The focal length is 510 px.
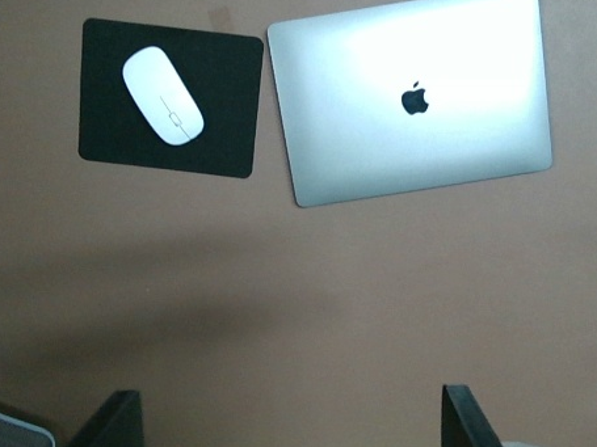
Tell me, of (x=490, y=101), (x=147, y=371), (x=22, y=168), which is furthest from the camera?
(x=147, y=371)

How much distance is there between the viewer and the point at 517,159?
57.5 cm

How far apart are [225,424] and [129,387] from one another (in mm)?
131

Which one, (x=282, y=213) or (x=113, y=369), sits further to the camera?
(x=113, y=369)

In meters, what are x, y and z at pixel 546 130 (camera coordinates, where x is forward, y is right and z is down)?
(0.566, 0.286, -0.107)

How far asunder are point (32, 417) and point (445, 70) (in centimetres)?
67.7

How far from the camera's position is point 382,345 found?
63.7cm

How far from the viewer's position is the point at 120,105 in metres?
0.594

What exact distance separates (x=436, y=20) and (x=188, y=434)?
23.46 inches

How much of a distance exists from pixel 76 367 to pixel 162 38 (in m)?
0.423

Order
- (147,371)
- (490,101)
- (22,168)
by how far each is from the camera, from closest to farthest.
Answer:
(490,101) → (22,168) → (147,371)

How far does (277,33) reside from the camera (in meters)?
0.564

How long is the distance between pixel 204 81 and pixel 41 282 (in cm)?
32.1

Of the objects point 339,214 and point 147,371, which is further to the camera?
point 147,371

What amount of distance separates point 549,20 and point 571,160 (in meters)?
0.162

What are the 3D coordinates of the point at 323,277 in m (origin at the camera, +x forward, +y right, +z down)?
(0.623, 0.031, 0.065)

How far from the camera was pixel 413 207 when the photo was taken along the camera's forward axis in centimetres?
59.9

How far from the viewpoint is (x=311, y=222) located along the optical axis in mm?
610

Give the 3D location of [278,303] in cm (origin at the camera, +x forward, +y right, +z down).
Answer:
(63.3, -2.3, 9.8)

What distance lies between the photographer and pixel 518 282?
1.999 feet

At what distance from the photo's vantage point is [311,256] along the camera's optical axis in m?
0.618

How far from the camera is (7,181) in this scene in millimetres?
622
